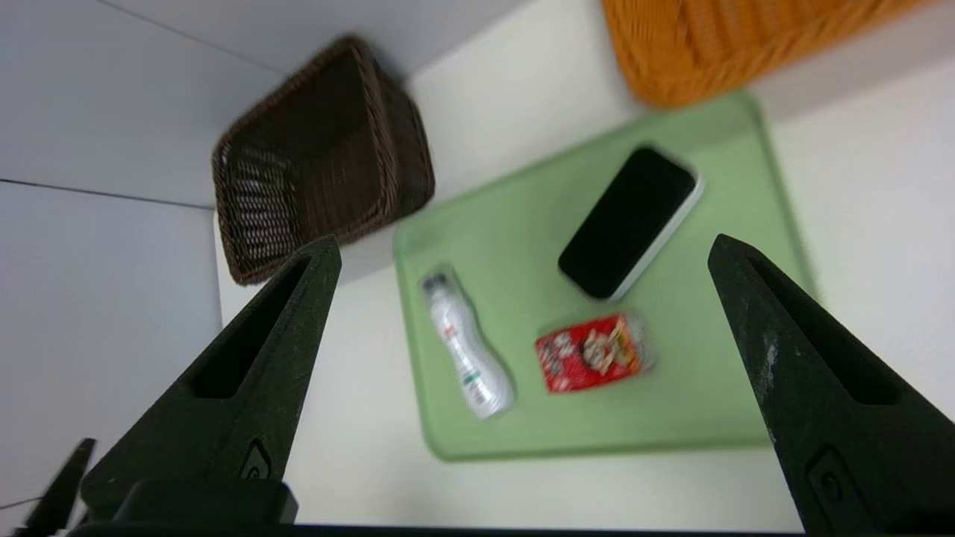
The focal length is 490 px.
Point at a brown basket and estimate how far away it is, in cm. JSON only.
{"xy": [323, 172], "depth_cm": 64.5}
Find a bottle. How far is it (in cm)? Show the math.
Position in the image: (482, 377)
Edges: (429, 274), (498, 412)
Size in pixels = √((498 − 429)² + (412 − 274)²) = 154 px
True size ≈ 15.2 cm
Depth = focal length × true size ÷ size in pixels = 490 × 15.2 ÷ 154 = 48.4 cm
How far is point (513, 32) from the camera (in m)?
0.496
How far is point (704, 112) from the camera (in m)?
0.382
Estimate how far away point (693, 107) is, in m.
0.386
